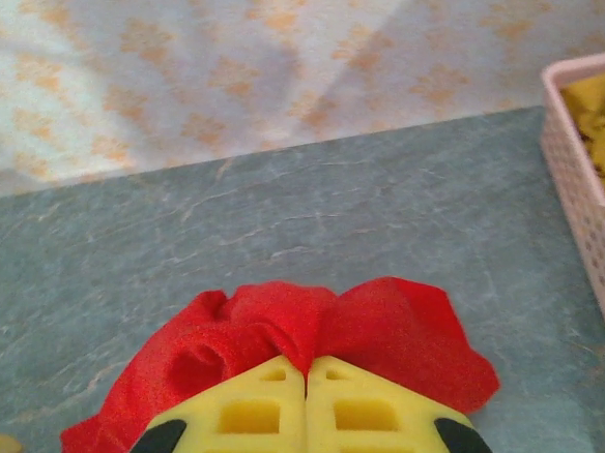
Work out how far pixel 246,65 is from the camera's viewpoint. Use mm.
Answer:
429 mm.
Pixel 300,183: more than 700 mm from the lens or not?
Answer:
No.
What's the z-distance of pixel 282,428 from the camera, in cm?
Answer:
6.2 cm.
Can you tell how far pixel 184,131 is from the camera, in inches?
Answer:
20.3 in.
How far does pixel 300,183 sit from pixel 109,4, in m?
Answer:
0.258 m.
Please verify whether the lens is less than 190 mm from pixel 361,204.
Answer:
No.
